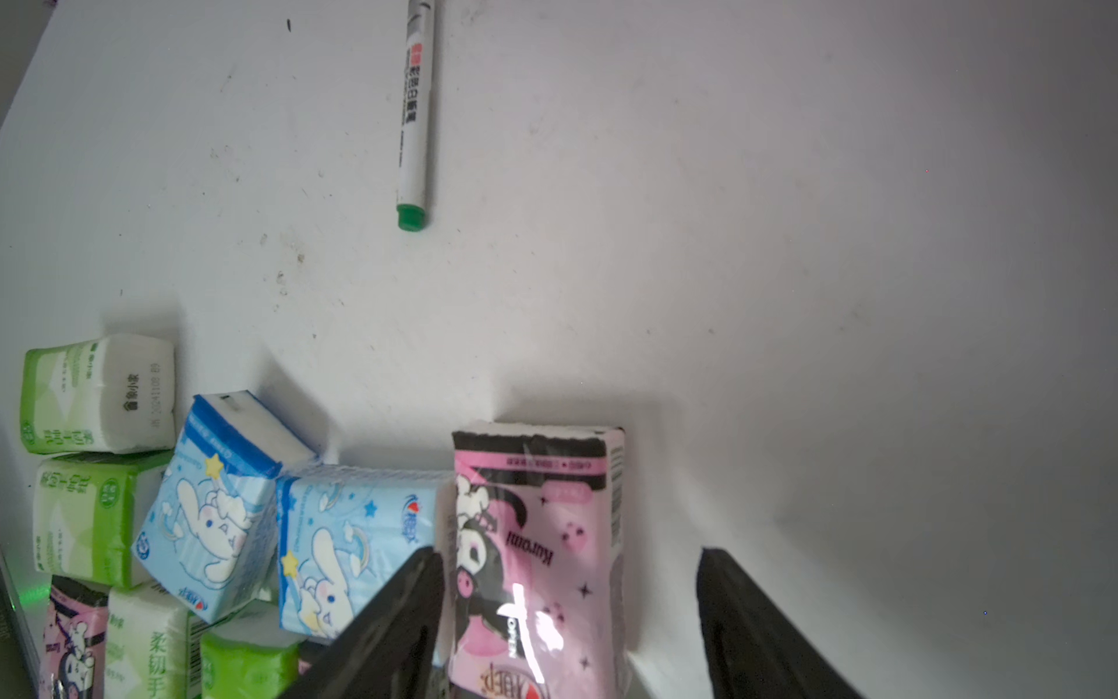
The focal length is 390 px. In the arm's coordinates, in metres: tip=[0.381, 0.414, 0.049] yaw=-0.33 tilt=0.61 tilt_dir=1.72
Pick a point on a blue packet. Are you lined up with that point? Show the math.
Blue packet: pixel (357, 545)
Where the gripper would land if it went straight down: (571, 555)
Gap right in the image ≈ -0.078 m
Gap up in the image ≈ -0.010 m (as if seen from straight overhead; perspective puts the point's pixel above the landing spot)
Image right, in the arm's axes = (cos(yaw), sin(yaw)) = (cos(-0.33), sin(-0.33)) = (0.946, -0.324)
Image up, in the arm's axes = (-sin(yaw), cos(yaw)) = (0.324, 0.946)
Move = gap right × image right + gap up × image up = -0.078 × (0.946, -0.324) + (-0.010) × (0.324, 0.946) = (-0.077, 0.016) m
Goal = tip + move = (0.381, 0.414) + (-0.077, 0.016) = (0.304, 0.430) m
Length of the move = √((-0.077)² + 0.016²) = 0.079 m
Lined up (within 0.02 m)? 0.079 ≥ 0.02, so no
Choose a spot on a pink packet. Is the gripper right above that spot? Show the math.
Pink packet: pixel (538, 545)
Where the gripper would land if it went straight down: (571, 555)
Gap right in the image ≈ -0.009 m
Gap up in the image ≈ 0.001 m
Image right, in the arm's axes = (cos(yaw), sin(yaw)) = (cos(-0.33), sin(-0.33)) = (0.946, -0.324)
Image up, in the arm's axes = (-sin(yaw), cos(yaw)) = (0.324, 0.946)
Move = gap right × image right + gap up × image up = -0.009 × (0.946, -0.324) + 0.001 × (0.324, 0.946) = (-0.008, 0.004) m
Goal = tip + move = (0.381, 0.414) + (-0.008, 0.004) = (0.373, 0.418) m
Length of the move = √((-0.008)² + 0.004²) = 0.009 m
Lined up (within 0.02 m)? 0.009 < 0.02, so yes
